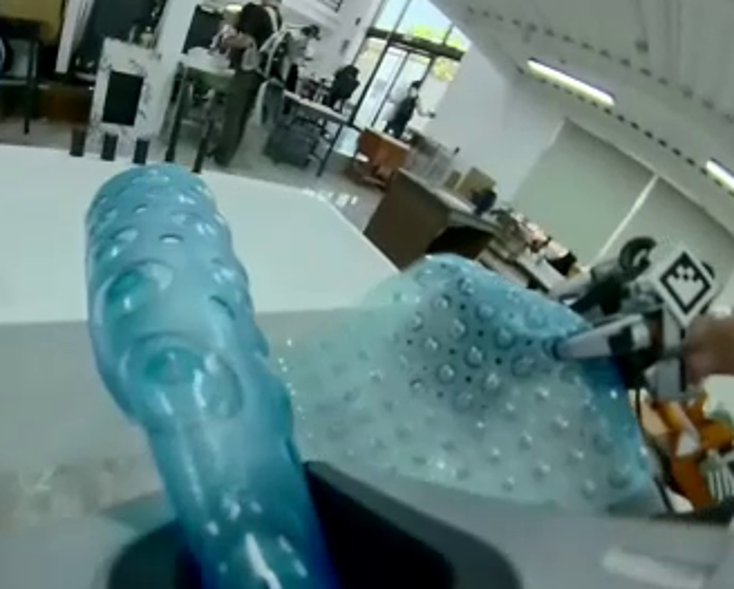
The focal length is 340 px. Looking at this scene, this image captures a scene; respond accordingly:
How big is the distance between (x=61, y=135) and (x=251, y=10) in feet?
5.958

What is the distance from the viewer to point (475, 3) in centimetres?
355.5

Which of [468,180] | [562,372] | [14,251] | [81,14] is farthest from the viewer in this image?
[468,180]

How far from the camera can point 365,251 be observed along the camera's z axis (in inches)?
50.44

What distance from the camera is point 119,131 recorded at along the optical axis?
205.7 cm

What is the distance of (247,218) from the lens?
124.5cm

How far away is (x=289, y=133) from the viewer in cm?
357.3

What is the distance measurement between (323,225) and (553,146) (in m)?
5.693

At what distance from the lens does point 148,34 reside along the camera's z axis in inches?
77.85

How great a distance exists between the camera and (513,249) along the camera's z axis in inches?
223.66

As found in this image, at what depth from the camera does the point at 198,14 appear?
2343mm

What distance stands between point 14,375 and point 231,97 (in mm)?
2817

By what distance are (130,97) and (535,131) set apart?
5.920 meters

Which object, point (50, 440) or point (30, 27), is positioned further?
point (30, 27)

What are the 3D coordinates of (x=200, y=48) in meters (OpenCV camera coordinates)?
(-1.342, -2.175, 2.320)

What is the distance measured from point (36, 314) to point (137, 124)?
2.601 m

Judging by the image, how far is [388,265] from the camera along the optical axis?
1.239m

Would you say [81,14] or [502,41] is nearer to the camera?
[81,14]

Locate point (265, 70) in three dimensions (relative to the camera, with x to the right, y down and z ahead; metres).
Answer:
(-0.744, -1.815, 2.348)

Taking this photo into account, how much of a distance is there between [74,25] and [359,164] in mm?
3777

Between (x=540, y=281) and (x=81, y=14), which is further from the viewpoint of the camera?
(x=540, y=281)

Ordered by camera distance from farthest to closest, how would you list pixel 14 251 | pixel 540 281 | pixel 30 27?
pixel 540 281
pixel 30 27
pixel 14 251

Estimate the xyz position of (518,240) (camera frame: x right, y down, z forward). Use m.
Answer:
(2.528, -0.881, 5.614)
